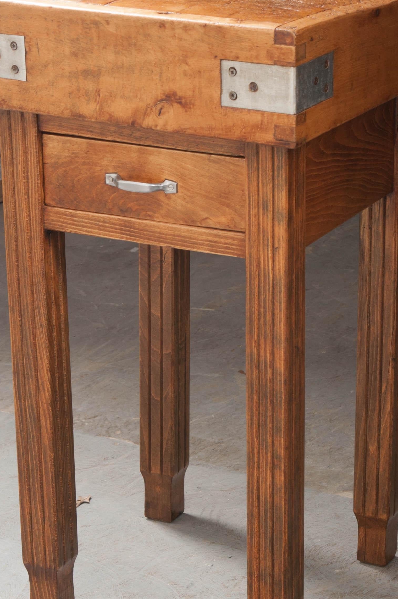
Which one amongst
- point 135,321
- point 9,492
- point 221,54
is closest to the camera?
point 221,54

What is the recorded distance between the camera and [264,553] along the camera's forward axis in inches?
61.6

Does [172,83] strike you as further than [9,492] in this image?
No

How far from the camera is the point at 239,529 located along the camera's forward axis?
199cm

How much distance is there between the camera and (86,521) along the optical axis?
202cm

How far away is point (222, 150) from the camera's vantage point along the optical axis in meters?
1.41

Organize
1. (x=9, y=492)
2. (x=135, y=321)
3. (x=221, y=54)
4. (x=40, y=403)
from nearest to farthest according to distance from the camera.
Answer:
(x=221, y=54) < (x=40, y=403) < (x=9, y=492) < (x=135, y=321)

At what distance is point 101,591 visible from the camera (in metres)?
1.84

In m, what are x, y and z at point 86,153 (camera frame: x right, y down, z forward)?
(-0.13, -0.17, 1.50)

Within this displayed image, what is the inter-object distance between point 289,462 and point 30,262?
407 mm

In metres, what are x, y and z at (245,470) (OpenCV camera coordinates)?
(0.08, 0.30, 2.19)

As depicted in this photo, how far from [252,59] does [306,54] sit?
58 mm

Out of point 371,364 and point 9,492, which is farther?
point 9,492

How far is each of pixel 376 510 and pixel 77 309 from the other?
1164 mm

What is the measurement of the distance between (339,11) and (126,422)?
111cm

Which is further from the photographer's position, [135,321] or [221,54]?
[135,321]

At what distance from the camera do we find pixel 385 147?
1.63 metres

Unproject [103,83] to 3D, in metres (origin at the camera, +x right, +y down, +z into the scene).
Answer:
(-0.11, -0.25, 1.43)

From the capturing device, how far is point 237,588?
1834mm

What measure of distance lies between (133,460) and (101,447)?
8cm

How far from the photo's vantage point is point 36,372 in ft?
5.37

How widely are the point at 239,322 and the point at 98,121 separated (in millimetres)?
1314

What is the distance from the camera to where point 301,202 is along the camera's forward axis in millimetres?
1421
